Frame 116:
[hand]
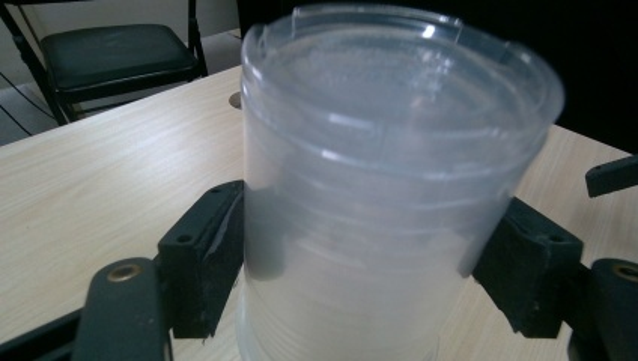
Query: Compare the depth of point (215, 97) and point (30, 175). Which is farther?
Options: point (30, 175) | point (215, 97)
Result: point (215, 97)
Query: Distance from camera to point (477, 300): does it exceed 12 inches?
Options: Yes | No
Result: No
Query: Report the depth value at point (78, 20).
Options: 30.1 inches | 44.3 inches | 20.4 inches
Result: 44.3 inches
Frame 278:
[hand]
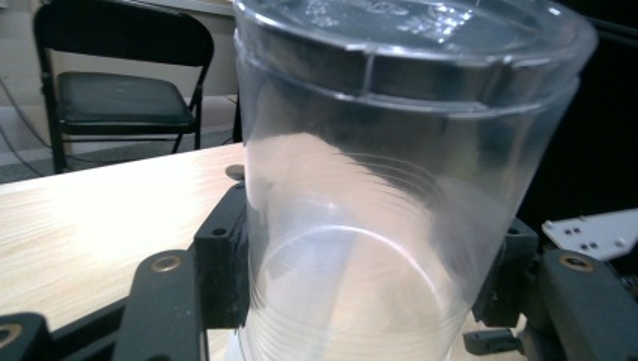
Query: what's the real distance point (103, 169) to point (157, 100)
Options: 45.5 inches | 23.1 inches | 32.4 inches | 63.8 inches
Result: 32.4 inches
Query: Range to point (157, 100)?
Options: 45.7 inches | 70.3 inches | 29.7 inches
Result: 45.7 inches
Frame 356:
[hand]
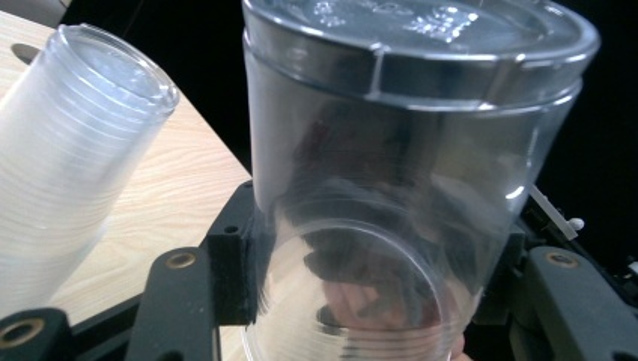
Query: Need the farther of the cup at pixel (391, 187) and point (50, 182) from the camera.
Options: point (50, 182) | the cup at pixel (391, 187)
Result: point (50, 182)
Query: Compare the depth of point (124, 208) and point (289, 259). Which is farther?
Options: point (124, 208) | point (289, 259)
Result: point (124, 208)
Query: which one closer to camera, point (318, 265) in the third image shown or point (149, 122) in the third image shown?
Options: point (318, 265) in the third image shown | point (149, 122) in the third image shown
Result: point (318, 265) in the third image shown
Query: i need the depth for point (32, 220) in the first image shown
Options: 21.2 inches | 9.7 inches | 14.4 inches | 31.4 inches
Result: 9.7 inches
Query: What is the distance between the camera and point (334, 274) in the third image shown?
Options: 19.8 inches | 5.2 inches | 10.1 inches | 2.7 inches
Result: 2.7 inches
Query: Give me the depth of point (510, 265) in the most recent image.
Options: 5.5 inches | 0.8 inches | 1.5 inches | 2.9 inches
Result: 2.9 inches
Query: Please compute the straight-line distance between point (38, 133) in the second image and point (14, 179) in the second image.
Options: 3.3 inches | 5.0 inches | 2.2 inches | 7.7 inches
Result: 7.7 inches
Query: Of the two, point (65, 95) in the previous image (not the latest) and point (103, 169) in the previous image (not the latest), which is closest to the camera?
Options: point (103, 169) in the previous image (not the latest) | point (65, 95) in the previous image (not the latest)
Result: point (103, 169) in the previous image (not the latest)
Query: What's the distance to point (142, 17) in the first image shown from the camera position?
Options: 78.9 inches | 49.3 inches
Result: 49.3 inches
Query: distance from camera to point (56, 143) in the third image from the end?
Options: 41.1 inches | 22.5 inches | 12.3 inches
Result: 12.3 inches
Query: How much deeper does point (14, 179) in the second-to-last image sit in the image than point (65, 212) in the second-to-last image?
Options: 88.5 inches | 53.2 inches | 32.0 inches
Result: 32.0 inches
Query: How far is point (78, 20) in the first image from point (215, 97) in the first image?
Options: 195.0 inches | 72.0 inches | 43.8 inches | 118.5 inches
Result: 43.8 inches
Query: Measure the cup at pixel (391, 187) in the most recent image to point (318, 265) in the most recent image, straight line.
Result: 0.9 inches
